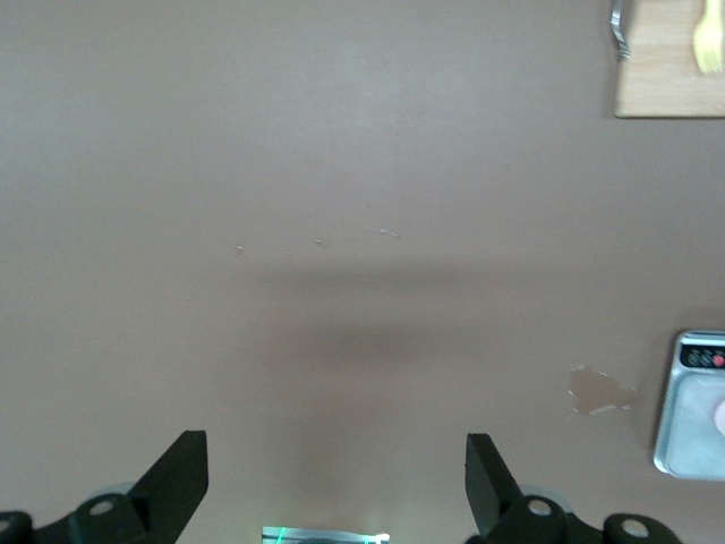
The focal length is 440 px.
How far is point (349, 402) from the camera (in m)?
0.61
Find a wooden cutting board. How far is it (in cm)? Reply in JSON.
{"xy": [663, 84], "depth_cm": 49.2}
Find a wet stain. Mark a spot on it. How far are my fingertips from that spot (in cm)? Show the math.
Where the fingertips would meet: at (338, 443), depth ≈ 16.4 cm
Wet stain: at (597, 393), depth ≈ 58.8 cm
Forward = object depth - fingertip depth = 58.8 - 16.4 = 42.4 cm
Right of the fingertips ≈ 32.2 cm
Down from the fingertips ≈ 9.5 cm
Distance = √(forward² + right² + down²) = √(42.4² + 32.2² + 9.5²) = 54.1 cm
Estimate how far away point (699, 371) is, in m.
0.55
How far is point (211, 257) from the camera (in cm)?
57.2
